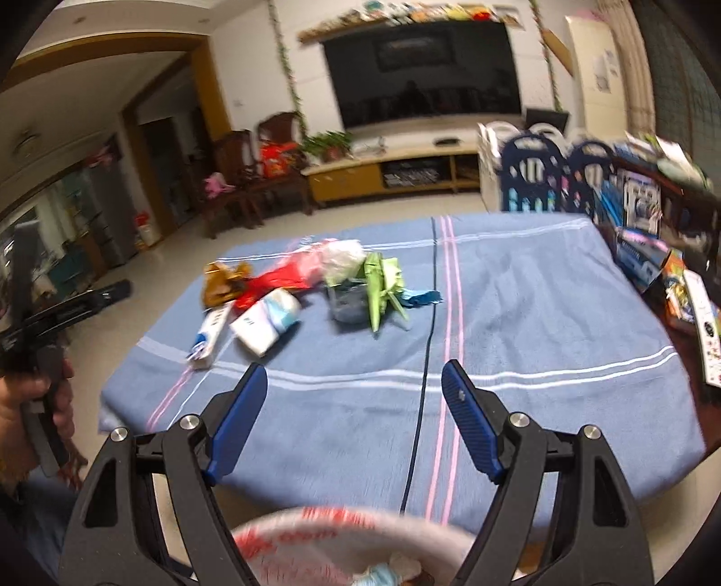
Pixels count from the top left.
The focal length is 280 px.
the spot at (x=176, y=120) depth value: 343 cm
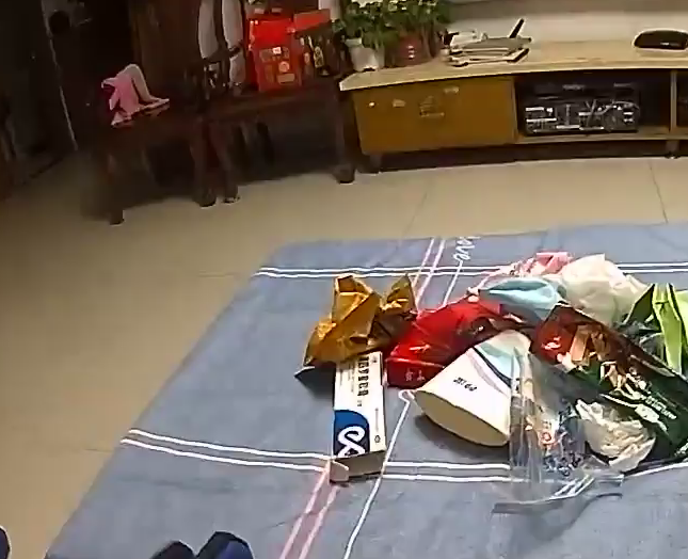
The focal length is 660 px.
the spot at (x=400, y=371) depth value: 57 cm
